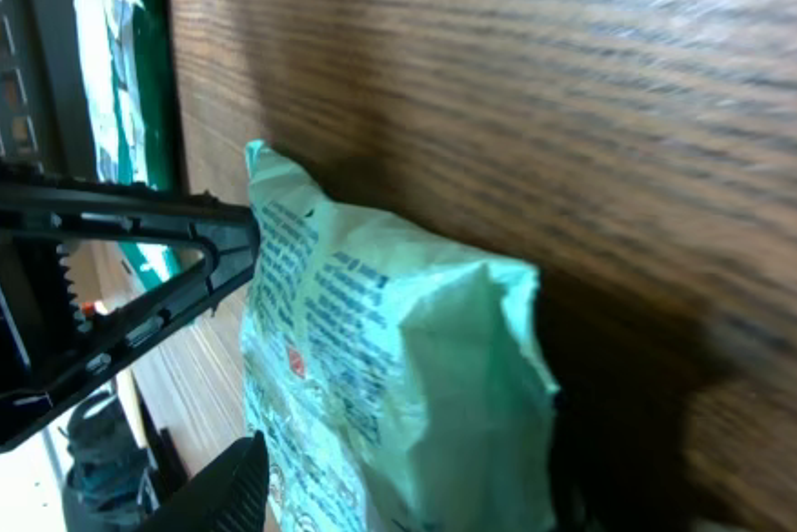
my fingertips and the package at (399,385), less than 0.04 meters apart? Yes.
